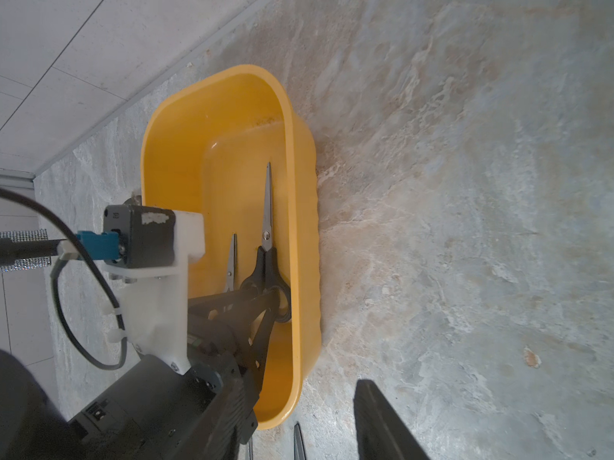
How far forward of the tool tip is the scissors located at <264, 278>, along the tool axis? (in cm) Tell me briefly. 14.2 cm.
How far forward of the tool tip is the shallow mustard-yellow plastic storage box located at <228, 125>, along the tool axis? (in cm) Tell me briefly. 22.1 cm.
Which one, up or down in the camera frame, makes the tool point straight at the shallow mustard-yellow plastic storage box? Tell me briefly. Up, in the image.
quick check: the shallow mustard-yellow plastic storage box left or right of the tool tip
Tell me briefly. From what I can see, left.
